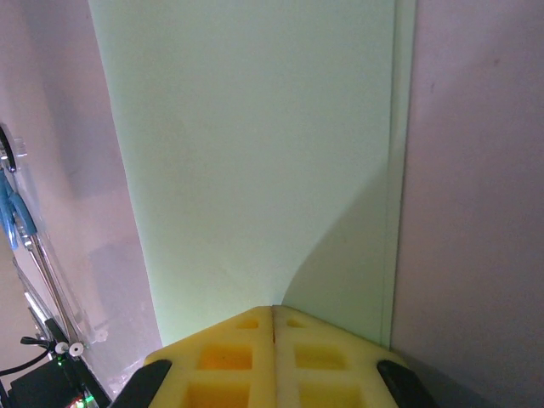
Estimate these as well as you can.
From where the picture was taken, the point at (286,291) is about 3.5 in away.
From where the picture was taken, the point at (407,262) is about 2.4 in away.
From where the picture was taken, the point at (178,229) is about 4.7 in away.
